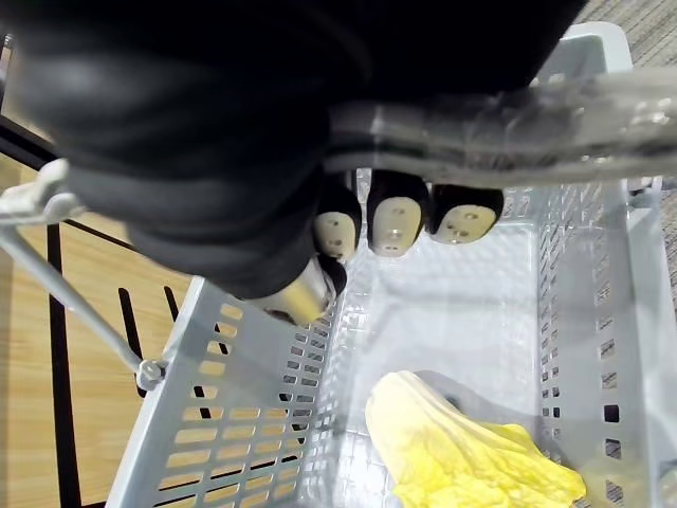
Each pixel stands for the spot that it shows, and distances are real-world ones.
The straight-line distance between point [358, 364] and point [639, 121] is 34.3 cm.
A straight line from point [127, 458] to point [655, 165] would be 26.8 cm long.
Point [308, 348] and point [339, 235] sit about 27.2 cm from each other.
The distance from the camera to point [308, 348] is 34.8 cm.
The distance from the camera to point [655, 165] is 6.1 cm.
Point [621, 273] lies at roughly 14.4 cm from the camera.
The distance between the lens and point [339, 235] is 9.5 cm.
The distance between the lens and point [358, 364] is 36.9 cm.
